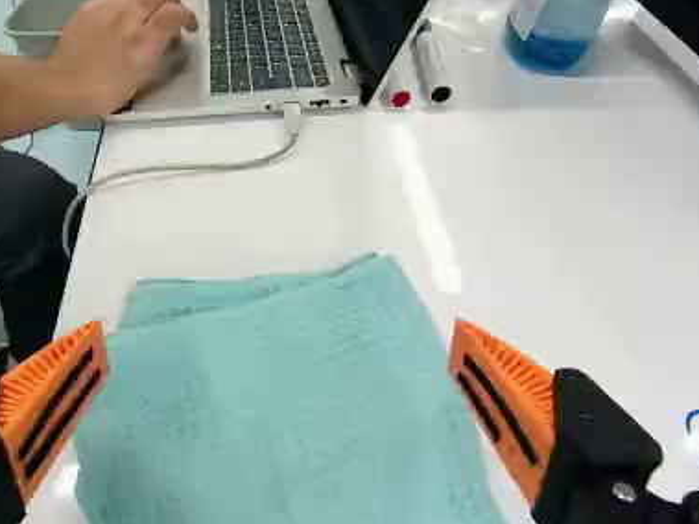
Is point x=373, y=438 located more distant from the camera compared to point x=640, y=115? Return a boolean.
False

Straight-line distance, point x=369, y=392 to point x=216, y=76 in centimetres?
29.4 centimetres.

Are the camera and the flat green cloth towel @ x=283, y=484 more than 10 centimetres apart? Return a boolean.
True

